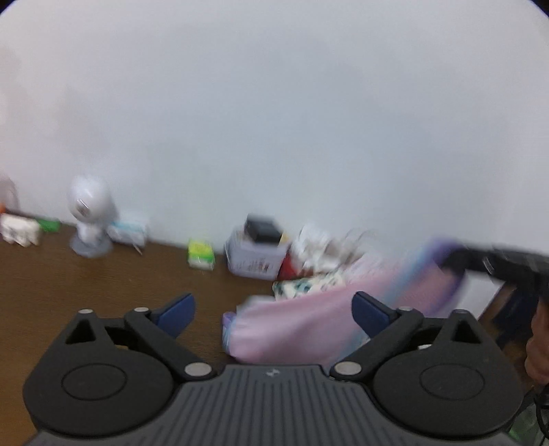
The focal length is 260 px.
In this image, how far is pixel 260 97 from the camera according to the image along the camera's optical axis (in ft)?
1.398

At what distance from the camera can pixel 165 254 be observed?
432 mm

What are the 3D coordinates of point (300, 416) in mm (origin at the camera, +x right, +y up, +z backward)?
(5, -40, -45)

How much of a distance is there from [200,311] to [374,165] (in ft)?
1.525

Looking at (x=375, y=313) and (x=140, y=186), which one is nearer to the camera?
(x=375, y=313)

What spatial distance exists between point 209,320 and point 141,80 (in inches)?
16.49

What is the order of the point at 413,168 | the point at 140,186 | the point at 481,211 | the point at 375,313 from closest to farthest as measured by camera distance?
1. the point at 375,313
2. the point at 140,186
3. the point at 413,168
4. the point at 481,211

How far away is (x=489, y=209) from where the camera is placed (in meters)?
0.707

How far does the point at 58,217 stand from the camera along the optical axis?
40.4cm

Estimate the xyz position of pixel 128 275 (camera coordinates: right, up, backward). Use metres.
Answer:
(-0.226, -0.067, -0.345)

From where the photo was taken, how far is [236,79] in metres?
0.400

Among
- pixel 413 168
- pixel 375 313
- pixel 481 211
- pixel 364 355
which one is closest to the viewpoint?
pixel 364 355

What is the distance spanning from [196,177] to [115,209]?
0.183 m

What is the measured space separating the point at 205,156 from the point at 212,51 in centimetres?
20.1

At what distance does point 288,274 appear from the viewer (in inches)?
18.69

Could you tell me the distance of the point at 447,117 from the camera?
511 millimetres

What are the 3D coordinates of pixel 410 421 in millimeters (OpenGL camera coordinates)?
(29, -41, -39)

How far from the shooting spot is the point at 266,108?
439 millimetres

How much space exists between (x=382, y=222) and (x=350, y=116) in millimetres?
277

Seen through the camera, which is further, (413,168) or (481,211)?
(481,211)

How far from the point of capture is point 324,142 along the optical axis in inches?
19.42

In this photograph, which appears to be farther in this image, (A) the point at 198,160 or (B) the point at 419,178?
(B) the point at 419,178

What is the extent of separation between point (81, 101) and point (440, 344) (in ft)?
1.875
